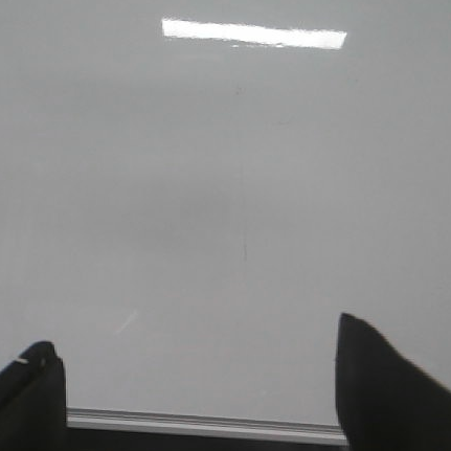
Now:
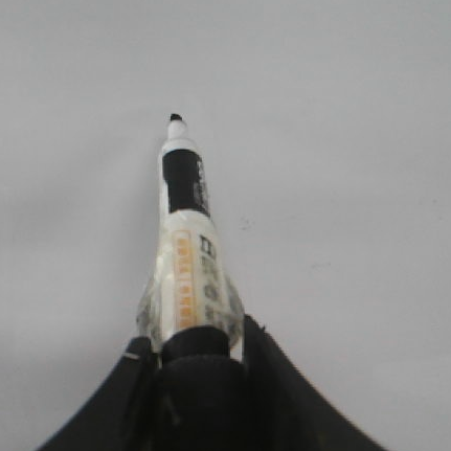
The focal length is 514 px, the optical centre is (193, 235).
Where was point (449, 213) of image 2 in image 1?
[367, 85]
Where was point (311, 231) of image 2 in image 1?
[281, 93]
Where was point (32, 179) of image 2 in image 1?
[110, 46]
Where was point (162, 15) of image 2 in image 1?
out of view
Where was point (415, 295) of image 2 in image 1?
[348, 144]
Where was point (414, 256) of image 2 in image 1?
[347, 115]
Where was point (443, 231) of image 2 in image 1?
[364, 98]
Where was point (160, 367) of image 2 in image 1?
on the gripper
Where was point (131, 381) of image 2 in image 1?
on the gripper
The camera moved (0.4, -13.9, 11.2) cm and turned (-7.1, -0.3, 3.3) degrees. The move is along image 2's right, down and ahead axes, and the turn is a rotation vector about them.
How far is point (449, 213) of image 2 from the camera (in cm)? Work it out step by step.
Match in image 1: (367, 85)
Lens distortion: small
With the camera's turn undone = (367, 85) rotated by (7.1, 0.3, -3.3) degrees = (367, 2)
Shift in y = 2 - 213 = -211 px
Pixels from centre = 2 - 235 = -233 px
Depth = (focal length · move down - pixels from centre · move ahead) / shift = (514 · (-13.9) - (-233) · 11.2) / (-211) = (-7144.6 - (-2609.6)) / (-211) = -4535 / (-211) = 21.5 cm
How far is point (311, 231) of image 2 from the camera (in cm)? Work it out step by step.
Match in image 1: (281, 93)
Lens distortion: small
With the camera's turn undone = (281, 93) rotated by (7.1, 0.3, -3.3) degrees = (277, 16)
Shift in y = 16 - 231 = -215 px
Pixels from centre = 16 - 235 = -219 px
Depth = (focal length · move down - pixels from centre · move ahead) / shift = (514 · (-13.9) - (-219) · 11.2) / (-215) = (-7144.6 - (-2452.8)) / (-215) = -4691.8 / (-215) = 21.8 cm
